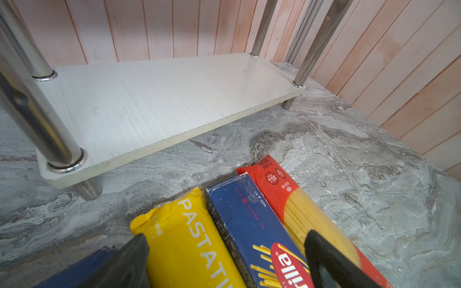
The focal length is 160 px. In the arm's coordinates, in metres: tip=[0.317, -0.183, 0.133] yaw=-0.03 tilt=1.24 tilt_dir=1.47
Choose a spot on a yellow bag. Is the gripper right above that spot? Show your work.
Yellow bag: pixel (189, 260)
Where the gripper would land: (206, 271)
Gap right in the image ≈ -0.018 m
Gap up in the image ≈ 0.007 m
Image right, in the arm's axes = (cos(yaw), sin(yaw)) = (cos(-0.03), sin(-0.03)) = (1.000, -0.030)
Image up, in the arm's axes = (-sin(yaw), cos(yaw)) = (0.030, 1.000)
Move = gap right · image right + gap up · image up = -0.018 · (1.000, -0.030) + 0.007 · (0.030, 1.000) = (-0.018, 0.008) m
New position = tip + move = (0.317, -0.183) + (-0.018, 0.008) = (0.299, -0.175) m
Distance to move = √((-0.018)² + 0.008²) = 0.01970 m
Lined up (within 0.02 m)? 0.01970 < 0.02, so yes
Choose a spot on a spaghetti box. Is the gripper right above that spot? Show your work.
Spaghetti box: pixel (269, 259)
Where the gripper would land: (206, 271)
Gap right in the image ≈ 0.065 m
Gap up in the image ≈ 0.009 m
Image right, in the arm's axes = (cos(yaw), sin(yaw)) = (cos(-0.03), sin(-0.03)) = (1.000, -0.030)
Image up, in the arm's axes = (-sin(yaw), cos(yaw)) = (0.030, 1.000)
Move = gap right · image right + gap up · image up = 0.065 · (1.000, -0.030) + 0.009 · (0.030, 1.000) = (0.065, 0.007) m
New position = tip + move = (0.317, -0.183) + (0.065, 0.007) = (0.382, -0.176) m
Distance to move = √(0.065² + 0.007²) = 0.065 m
Lined up (within 0.02 m)? 0.065 ≥ 0.02, so no
